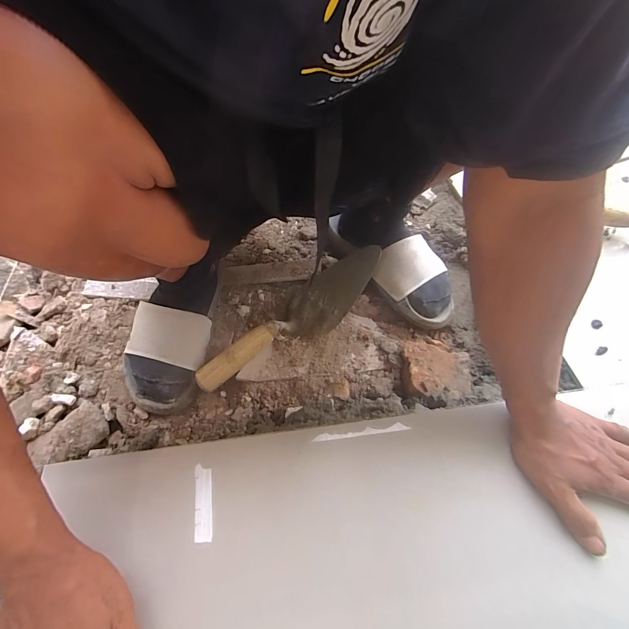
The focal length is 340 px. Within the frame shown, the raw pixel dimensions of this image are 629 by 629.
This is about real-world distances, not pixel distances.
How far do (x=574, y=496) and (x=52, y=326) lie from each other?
652 mm

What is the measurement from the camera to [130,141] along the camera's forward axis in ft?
0.526

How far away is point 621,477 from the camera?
338 mm

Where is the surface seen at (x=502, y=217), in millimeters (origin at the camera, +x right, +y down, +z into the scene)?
(134, -69, 256)

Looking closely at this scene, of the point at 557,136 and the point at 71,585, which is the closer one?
the point at 557,136

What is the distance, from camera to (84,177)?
152 mm

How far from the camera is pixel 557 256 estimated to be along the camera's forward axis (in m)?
0.258

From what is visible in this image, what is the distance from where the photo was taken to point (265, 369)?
1.473ft

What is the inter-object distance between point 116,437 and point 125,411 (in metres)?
0.033

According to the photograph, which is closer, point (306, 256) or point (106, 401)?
point (106, 401)

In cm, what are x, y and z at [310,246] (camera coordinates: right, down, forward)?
(-1.0, -11.7, 59.4)

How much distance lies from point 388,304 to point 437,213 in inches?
8.51

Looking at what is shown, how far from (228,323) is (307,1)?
40.6 centimetres

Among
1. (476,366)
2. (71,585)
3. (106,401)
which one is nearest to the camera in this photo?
(71,585)

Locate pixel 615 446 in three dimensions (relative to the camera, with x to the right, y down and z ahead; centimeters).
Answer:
(29.6, 13.2, 35.6)

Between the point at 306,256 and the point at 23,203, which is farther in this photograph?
the point at 306,256

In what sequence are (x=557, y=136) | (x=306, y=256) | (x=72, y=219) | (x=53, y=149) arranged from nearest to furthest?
(x=53, y=149)
(x=72, y=219)
(x=557, y=136)
(x=306, y=256)

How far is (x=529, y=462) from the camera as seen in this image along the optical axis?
33.8cm

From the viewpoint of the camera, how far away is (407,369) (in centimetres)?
44.8

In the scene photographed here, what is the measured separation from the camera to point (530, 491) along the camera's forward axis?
1.126 feet

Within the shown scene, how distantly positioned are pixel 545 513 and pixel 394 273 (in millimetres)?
318

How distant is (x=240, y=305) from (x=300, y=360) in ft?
0.450

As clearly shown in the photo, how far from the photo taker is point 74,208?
158mm
